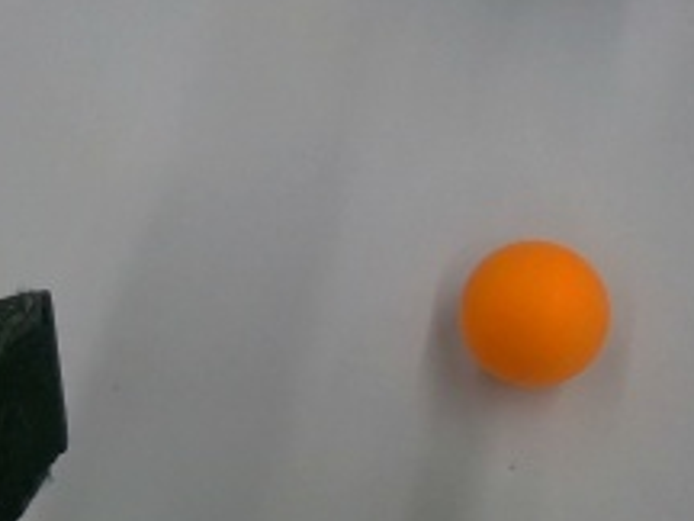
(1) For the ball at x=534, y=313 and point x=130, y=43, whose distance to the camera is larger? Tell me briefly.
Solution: Point x=130, y=43 is the more distant one.
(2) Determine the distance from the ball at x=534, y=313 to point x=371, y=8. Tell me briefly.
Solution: It comes to 0.153 m.
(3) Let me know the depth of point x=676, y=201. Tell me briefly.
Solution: The depth is 0.226 m.
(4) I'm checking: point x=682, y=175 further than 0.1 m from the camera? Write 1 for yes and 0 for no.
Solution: 1
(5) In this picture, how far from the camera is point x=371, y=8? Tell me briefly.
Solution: The camera is 0.276 m from point x=371, y=8.
